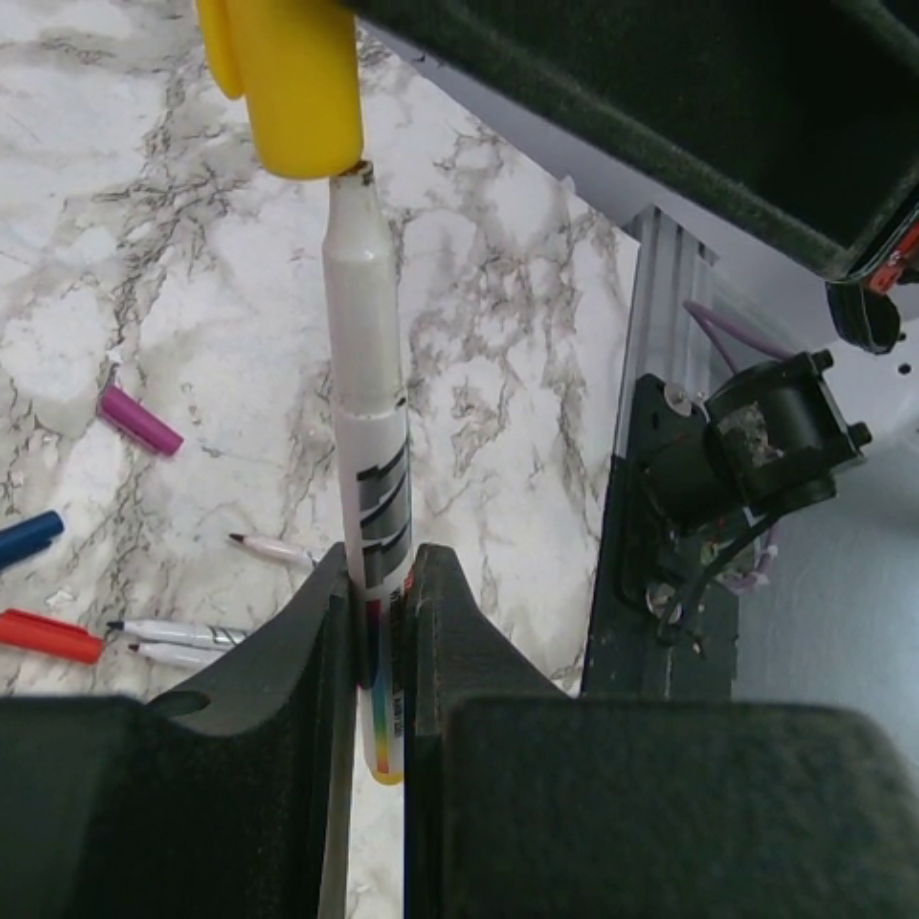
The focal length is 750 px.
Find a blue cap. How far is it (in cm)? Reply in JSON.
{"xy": [6, 544], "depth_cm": 29.7}
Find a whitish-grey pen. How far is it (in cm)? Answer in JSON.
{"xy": [368, 385], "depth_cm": 9.2}
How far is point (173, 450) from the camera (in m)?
0.35
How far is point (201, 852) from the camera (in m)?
0.05
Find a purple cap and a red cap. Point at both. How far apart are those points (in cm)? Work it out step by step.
Purple cap: at (140, 420), depth ≈ 34.8 cm
Red cap: at (46, 636), depth ≈ 29.3 cm
Offset across the image ≈ 9.0 cm
Depth offset = 34.8 − 29.3 = 5.5 cm
Distance = √(offset across the image² + depth offset²) = √(9.0² + 5.5²) = 10.5 cm
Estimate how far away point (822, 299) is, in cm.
72.5
